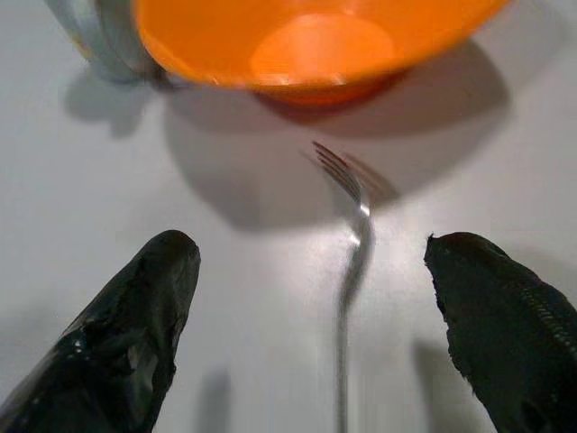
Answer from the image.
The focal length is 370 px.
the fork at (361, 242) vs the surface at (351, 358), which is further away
the fork at (361, 242)

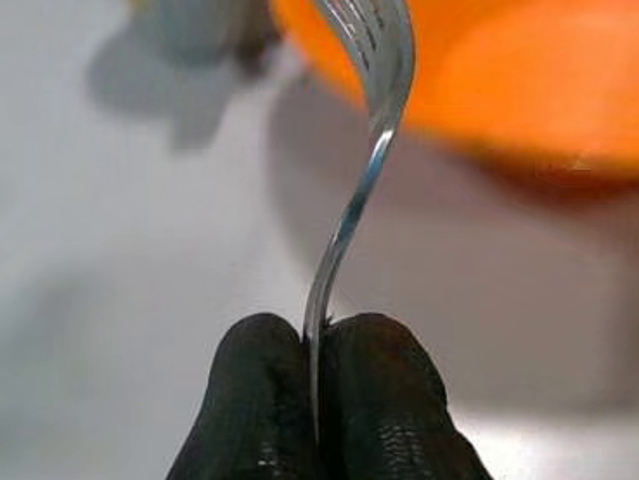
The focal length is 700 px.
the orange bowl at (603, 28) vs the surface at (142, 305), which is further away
the orange bowl at (603, 28)

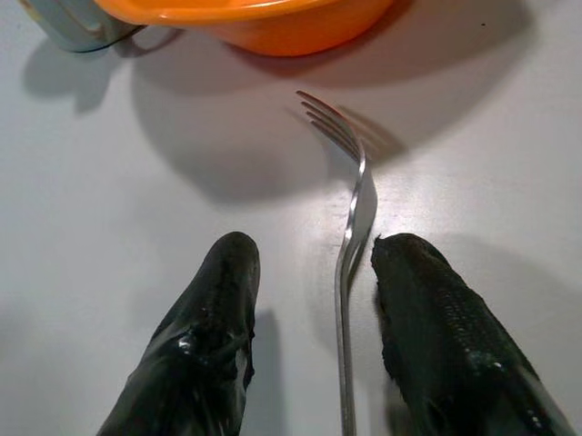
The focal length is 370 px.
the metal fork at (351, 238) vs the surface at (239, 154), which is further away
the surface at (239, 154)

